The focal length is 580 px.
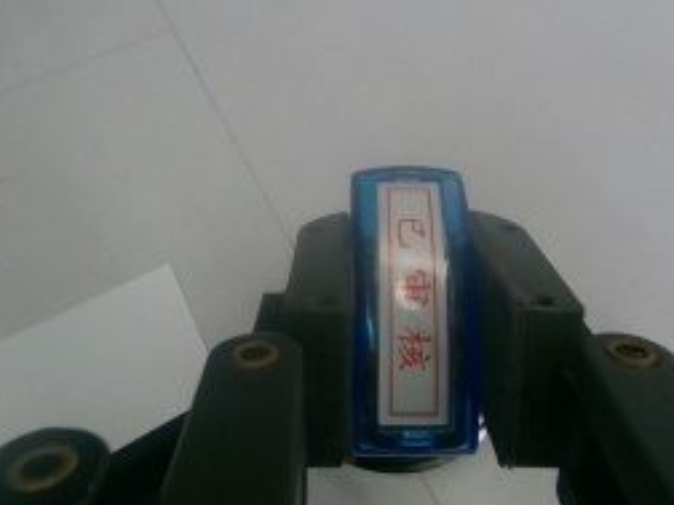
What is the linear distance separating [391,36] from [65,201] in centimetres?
13.5

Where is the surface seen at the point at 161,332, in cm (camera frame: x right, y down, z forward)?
(-5.3, 2.4, 17.9)

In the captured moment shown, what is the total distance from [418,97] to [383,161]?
1.24 inches

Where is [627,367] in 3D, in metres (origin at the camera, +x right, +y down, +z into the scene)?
(0.034, 0.014, 0.068)

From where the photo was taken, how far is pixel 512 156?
204 millimetres

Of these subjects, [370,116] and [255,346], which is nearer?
[255,346]

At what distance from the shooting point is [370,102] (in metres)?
0.213

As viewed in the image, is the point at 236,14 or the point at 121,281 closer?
the point at 121,281

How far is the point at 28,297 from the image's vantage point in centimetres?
18.4

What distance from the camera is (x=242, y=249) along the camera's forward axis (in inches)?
7.49

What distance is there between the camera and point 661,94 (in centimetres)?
21.5

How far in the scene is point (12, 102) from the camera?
8.39 inches

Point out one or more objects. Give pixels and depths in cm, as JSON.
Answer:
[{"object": "blue stamp", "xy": [418, 311], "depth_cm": 9.1}]

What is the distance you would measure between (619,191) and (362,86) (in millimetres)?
99

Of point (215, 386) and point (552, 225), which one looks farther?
point (552, 225)

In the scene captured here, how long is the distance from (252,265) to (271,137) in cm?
4.9

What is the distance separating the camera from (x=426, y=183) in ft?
0.331

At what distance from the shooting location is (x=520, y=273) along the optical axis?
82mm
